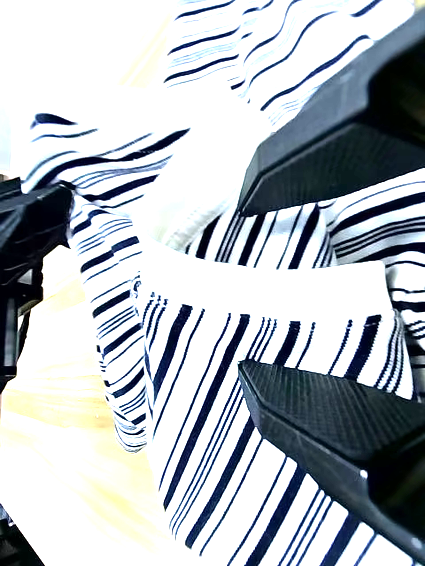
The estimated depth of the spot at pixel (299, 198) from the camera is 84 millimeters.
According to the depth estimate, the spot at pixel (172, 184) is 101 millimeters from the camera.
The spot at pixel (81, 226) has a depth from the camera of 120 millimeters.
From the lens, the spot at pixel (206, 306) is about 103 millimeters away.
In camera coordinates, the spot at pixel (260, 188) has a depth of 75 millimeters.
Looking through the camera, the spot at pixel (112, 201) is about 114 millimeters away.
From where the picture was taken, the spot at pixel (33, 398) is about 387 millimeters away.
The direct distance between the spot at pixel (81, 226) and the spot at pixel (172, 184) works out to 49 millimeters.
